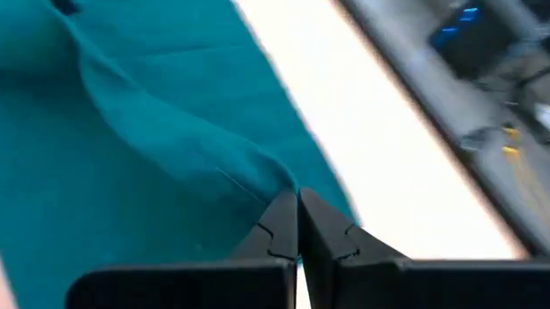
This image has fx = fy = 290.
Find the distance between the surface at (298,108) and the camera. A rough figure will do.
0.32 meters
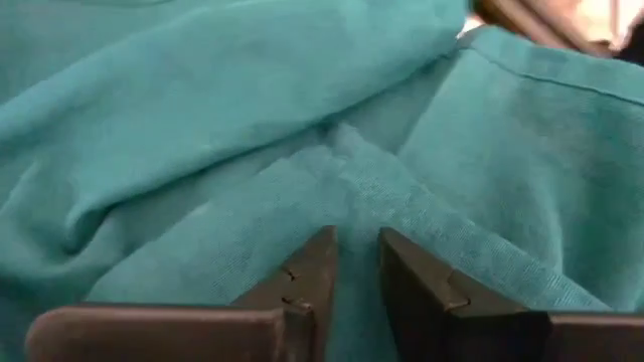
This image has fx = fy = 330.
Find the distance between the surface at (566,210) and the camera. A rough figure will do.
0.11 meters
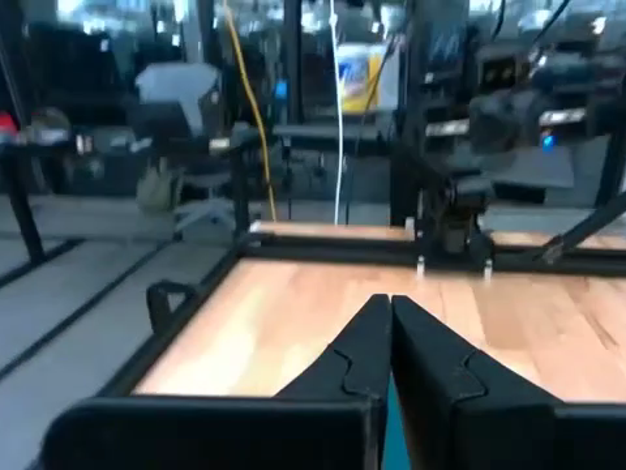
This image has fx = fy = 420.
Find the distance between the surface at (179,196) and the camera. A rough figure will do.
2.92 meters
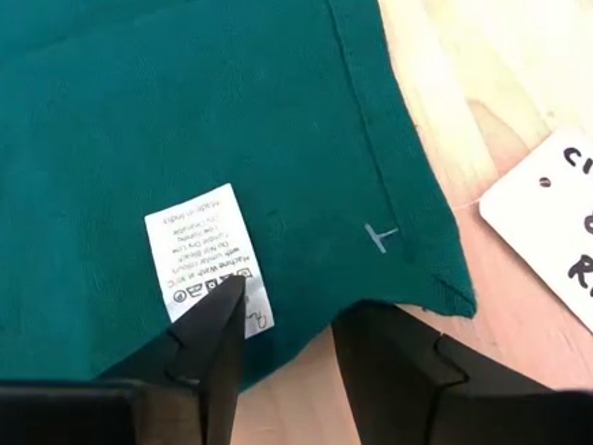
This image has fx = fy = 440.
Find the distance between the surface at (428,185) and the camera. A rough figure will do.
0.12 meters
